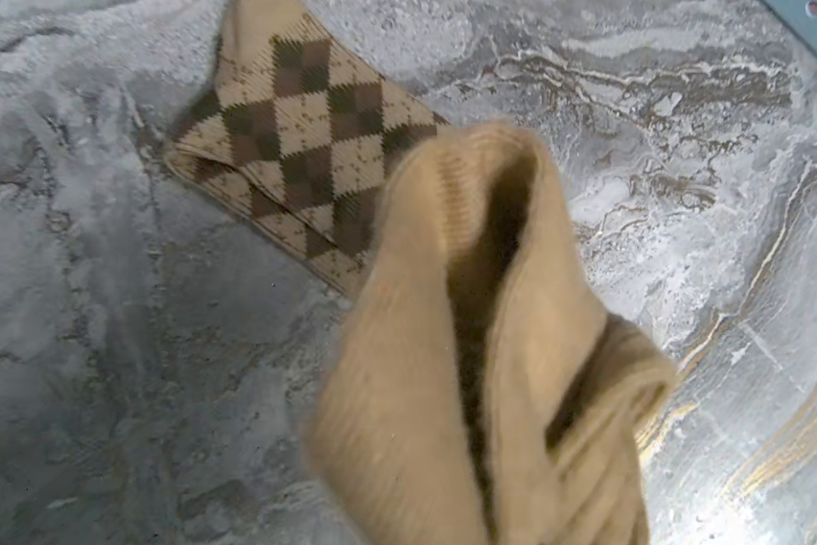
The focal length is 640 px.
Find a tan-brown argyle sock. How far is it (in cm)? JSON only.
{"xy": [295, 137], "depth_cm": 27.7}
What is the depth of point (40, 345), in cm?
26.1
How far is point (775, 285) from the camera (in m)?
0.287
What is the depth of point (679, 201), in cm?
29.5
